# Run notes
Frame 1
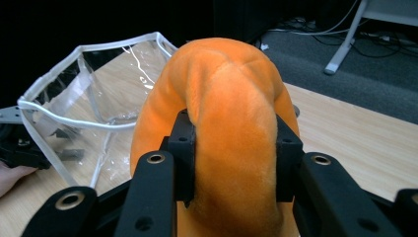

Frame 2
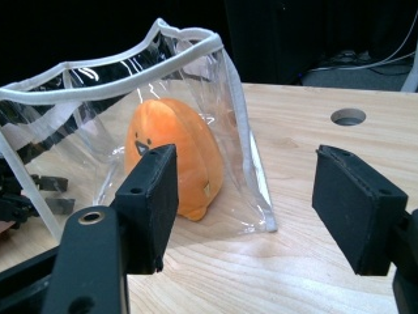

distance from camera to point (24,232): 42.9 centimetres.
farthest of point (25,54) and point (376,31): Point (376,31).
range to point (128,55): 45.2 centimetres.
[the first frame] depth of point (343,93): 133.1 centimetres.
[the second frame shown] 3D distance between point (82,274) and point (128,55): 44.9 centimetres.
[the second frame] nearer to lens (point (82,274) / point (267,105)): Point (82,274).
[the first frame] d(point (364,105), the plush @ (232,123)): 149.0 centimetres.
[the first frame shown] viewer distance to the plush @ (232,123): 7.5 centimetres.
